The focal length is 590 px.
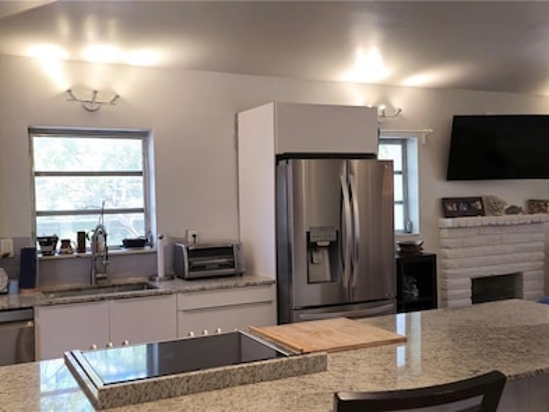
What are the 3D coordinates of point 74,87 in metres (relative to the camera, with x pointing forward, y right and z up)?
(3.96, -1.36, 0.81)

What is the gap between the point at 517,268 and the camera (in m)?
5.78

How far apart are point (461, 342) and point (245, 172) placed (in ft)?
8.46

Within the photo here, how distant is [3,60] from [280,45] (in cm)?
180

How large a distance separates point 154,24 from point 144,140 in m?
1.12

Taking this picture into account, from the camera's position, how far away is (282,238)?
405cm

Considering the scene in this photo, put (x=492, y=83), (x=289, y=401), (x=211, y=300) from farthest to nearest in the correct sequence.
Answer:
(x=492, y=83) > (x=211, y=300) > (x=289, y=401)

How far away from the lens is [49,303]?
10.8 feet

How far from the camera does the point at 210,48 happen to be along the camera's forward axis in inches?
153

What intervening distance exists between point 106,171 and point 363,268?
196 cm

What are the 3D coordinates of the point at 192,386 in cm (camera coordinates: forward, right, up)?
(161, -23, -50)

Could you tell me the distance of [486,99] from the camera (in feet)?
19.2

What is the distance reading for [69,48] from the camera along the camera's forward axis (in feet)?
12.2

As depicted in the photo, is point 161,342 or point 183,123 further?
point 183,123

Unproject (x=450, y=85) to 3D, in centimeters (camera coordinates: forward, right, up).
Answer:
(549, 162, 111)

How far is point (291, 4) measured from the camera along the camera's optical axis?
324 centimetres

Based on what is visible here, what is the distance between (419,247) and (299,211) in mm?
1606

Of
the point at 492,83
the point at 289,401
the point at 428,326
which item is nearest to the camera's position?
the point at 289,401

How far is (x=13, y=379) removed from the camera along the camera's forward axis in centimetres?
178

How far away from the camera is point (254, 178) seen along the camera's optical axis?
14.2 feet

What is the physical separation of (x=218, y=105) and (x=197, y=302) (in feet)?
5.13

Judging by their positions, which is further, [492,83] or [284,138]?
[492,83]

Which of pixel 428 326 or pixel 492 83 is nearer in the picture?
pixel 428 326
